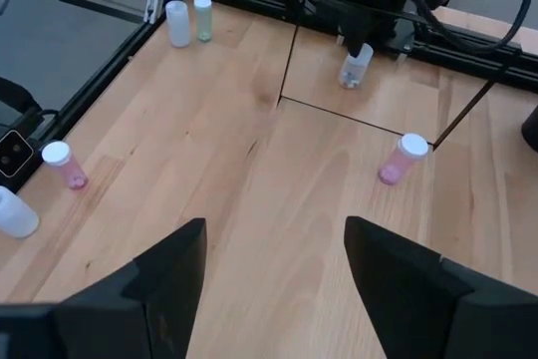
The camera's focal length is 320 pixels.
<question>If x were measured leftward from the right edge, which of the pink bottle at (412, 149) and the image centre would have the higher x, the object or the centre?</question>
<answer>The centre</answer>
<question>Gripper yanks the pink bottle at (412, 149) sideways, camera view: which way does it go, right or left?</question>
<answer>Left</answer>
<question>If the picture loses rows of pixels from its bottom, does the pink bottle at (412, 149) outlast the small bottle at (0, 207)?</question>
<answer>Yes</answer>
